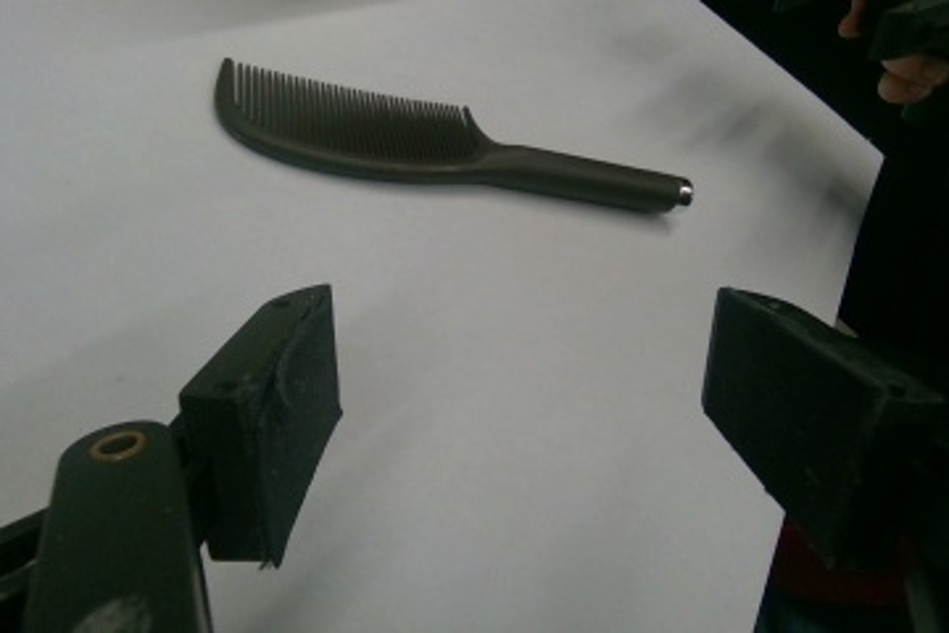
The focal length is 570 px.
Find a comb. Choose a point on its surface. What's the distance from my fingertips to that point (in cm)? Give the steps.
Where the fingertips would meet: pixel (515, 326), depth ~ 11.2 cm
Comb: pixel (433, 135), depth ~ 24.4 cm
Ahead = object depth - fingertip depth = 24.4 - 11.2 = 13.2 cm
Right of the fingertips ~ -2.3 cm
Down from the fingertips ~ -7.9 cm
Distance = sqrt(ahead**2 + right**2 + down**2) = sqrt(13.2**2 + (-2.3)**2 + (-7.9)**2) = 15.6 cm
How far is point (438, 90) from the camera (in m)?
0.275
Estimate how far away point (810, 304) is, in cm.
31.9
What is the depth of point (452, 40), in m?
0.305
